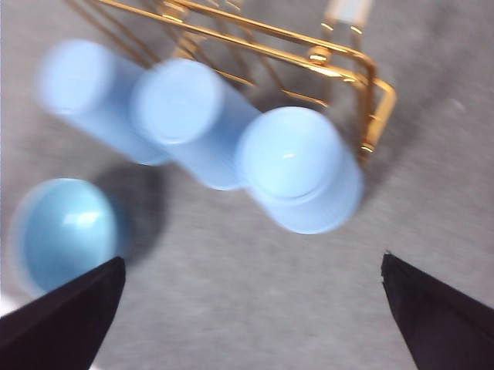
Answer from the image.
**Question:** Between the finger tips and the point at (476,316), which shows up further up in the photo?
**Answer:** the finger tips

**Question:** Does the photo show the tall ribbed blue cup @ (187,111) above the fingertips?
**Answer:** yes

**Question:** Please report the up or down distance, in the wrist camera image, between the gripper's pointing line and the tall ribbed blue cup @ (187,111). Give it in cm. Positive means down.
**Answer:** -3.7

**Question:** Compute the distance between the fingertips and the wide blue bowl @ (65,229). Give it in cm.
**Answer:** 34.0

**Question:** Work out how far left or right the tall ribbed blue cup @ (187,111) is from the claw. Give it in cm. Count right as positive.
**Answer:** -4.1

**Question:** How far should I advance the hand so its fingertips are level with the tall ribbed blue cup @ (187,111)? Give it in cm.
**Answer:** 11.1

